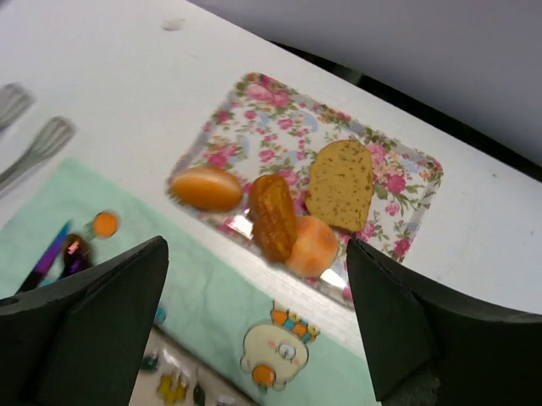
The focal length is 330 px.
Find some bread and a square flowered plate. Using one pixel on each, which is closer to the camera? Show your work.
Bread: pixel (341, 185), depth ~ 38.5 cm
Square flowered plate: pixel (268, 128), depth ~ 43.5 cm
Comparison: 38.5 < 43.5
Answer: bread
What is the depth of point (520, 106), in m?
0.365
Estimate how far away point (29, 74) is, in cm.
47.9
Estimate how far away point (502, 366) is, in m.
0.056
